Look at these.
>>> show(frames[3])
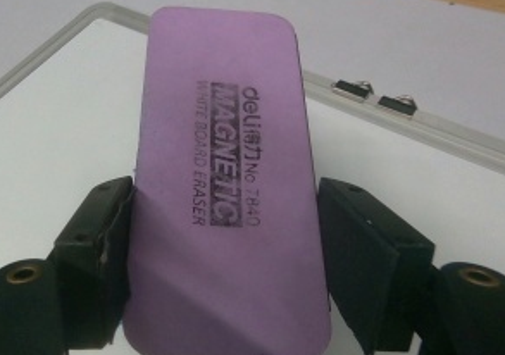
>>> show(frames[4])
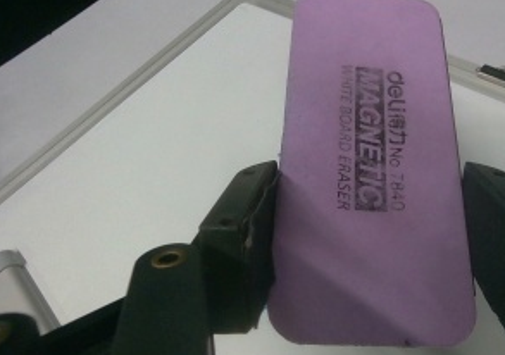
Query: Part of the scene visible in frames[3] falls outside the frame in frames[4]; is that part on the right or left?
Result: right
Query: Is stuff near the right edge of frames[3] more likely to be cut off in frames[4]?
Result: yes
